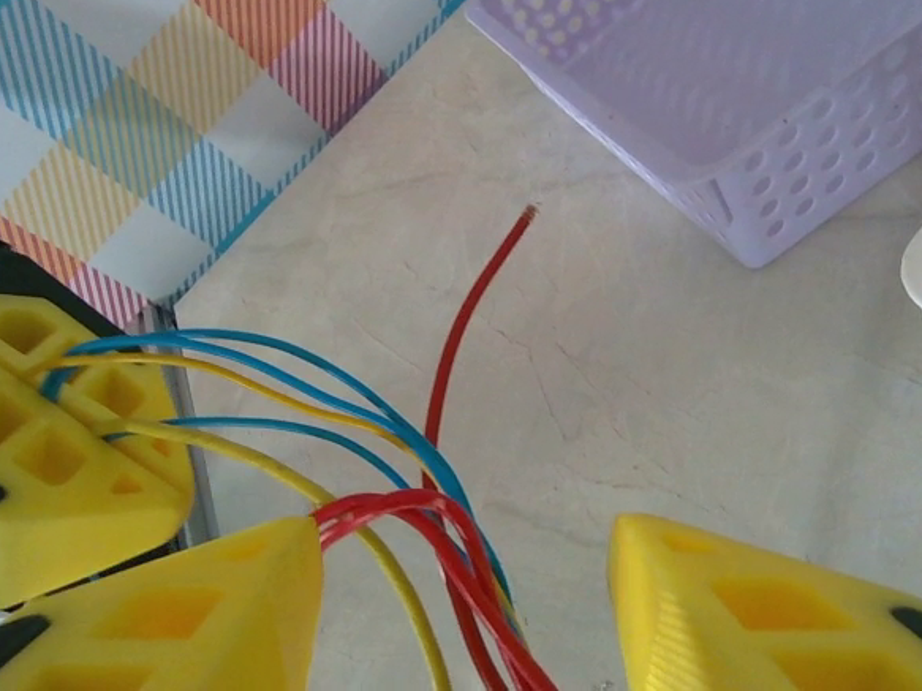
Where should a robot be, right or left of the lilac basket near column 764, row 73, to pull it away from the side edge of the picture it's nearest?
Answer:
left
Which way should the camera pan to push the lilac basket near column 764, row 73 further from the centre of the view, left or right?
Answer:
left
